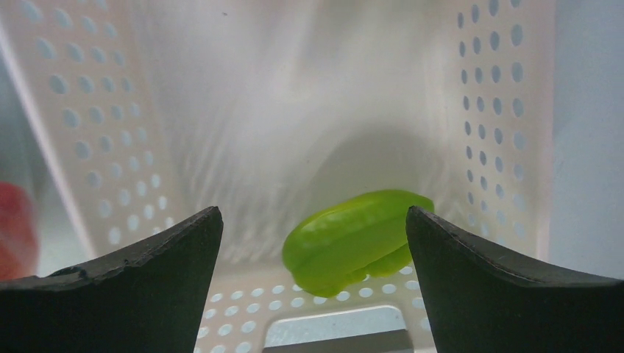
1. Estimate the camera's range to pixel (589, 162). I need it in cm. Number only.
21.1
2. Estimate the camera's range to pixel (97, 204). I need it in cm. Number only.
14.8
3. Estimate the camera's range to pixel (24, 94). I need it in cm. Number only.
12.6
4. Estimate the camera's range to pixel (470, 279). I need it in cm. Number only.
8.9
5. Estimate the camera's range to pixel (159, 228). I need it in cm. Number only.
19.1
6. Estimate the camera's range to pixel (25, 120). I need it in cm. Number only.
21.4
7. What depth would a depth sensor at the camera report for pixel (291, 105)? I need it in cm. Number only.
20.5
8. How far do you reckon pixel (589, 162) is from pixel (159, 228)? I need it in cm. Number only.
28.4
